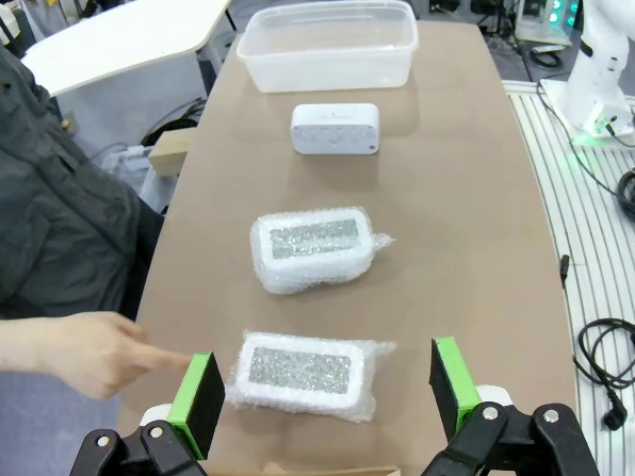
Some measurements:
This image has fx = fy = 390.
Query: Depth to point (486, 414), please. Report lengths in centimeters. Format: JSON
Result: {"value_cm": 9.2}
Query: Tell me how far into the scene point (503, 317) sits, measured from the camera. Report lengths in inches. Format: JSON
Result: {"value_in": 17.6}
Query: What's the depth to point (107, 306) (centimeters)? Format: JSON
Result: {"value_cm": 63.9}
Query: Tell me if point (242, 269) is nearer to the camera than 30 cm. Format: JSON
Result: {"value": false}
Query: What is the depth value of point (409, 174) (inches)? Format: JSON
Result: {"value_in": 22.9}
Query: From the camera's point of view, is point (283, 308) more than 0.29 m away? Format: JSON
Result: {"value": true}
